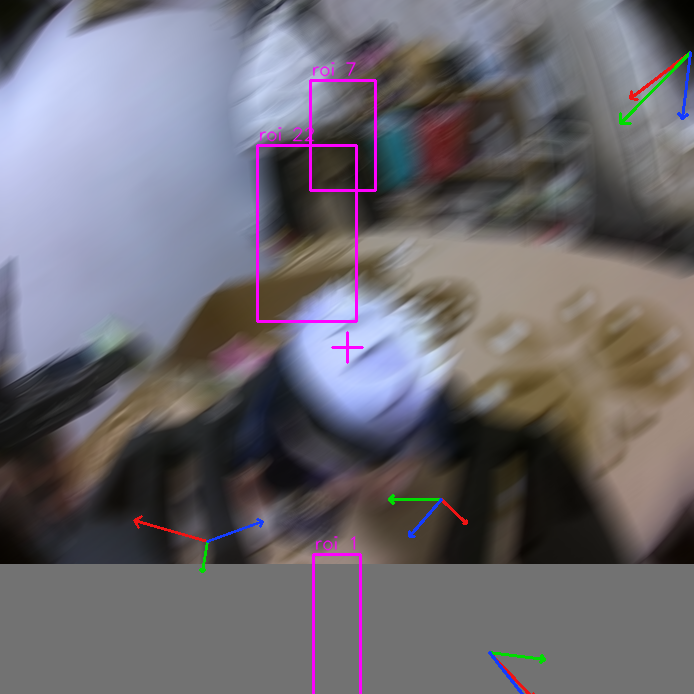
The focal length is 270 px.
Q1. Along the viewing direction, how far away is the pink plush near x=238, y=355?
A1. around 29.7 centimeters

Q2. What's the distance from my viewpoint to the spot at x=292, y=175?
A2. around 111.6 centimeters

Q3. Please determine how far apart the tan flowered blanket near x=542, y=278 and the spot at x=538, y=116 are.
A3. around 103.2 centimeters

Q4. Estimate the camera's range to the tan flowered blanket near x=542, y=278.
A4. around 32.5 centimeters

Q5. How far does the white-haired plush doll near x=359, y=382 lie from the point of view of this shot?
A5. around 8.1 centimeters

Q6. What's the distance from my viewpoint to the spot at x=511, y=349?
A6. around 25.4 centimeters

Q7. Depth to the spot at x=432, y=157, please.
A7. around 90.7 centimeters

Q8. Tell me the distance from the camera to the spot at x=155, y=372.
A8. around 19.1 centimeters

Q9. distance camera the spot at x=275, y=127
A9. around 80.0 centimeters

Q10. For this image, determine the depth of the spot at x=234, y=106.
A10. around 107.4 centimeters

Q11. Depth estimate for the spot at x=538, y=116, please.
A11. around 76.8 centimeters

